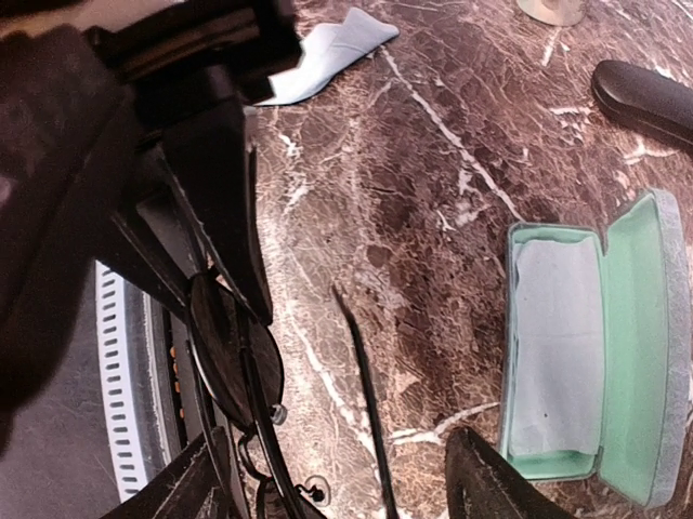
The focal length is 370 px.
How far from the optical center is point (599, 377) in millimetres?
179

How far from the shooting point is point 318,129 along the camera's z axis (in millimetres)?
291

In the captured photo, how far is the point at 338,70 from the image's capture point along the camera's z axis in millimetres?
299

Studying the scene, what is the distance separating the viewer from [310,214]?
0.270 meters

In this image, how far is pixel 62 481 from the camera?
0.251 metres

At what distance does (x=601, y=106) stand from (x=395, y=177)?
0.598 feet

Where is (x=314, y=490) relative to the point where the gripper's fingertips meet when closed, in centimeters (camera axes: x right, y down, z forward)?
(-1.5, 10.0, 12.0)

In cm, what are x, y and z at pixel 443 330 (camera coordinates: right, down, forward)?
(6.8, 4.4, 22.6)

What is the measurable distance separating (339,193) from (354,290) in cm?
7.4

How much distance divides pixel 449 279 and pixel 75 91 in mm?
230

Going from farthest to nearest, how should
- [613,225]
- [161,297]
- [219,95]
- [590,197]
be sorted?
[590,197] > [613,225] > [161,297] > [219,95]

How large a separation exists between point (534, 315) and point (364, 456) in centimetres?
14.0

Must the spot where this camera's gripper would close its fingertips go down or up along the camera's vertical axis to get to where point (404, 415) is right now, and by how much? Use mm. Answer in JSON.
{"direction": "down", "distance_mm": 45}

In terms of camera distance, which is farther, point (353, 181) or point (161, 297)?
point (353, 181)

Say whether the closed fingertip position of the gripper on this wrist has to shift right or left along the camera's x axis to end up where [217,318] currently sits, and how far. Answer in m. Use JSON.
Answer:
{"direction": "left", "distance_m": 0.037}

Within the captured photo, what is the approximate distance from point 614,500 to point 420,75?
0.360m

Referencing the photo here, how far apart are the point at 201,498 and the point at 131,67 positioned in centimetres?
10.9

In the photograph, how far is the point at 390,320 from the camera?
0.236m

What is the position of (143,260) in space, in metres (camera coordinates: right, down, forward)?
(-0.054, 0.000, 0.095)

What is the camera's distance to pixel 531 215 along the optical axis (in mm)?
233

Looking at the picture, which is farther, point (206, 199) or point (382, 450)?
point (382, 450)

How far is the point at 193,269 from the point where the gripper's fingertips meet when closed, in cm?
6.9

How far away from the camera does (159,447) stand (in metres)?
0.241

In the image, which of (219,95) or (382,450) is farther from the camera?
(382,450)

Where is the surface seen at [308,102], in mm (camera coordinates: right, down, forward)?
(-25, -138, 303)

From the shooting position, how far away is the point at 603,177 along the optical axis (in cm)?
22.6

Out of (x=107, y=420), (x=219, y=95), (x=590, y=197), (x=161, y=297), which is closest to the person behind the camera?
(x=219, y=95)
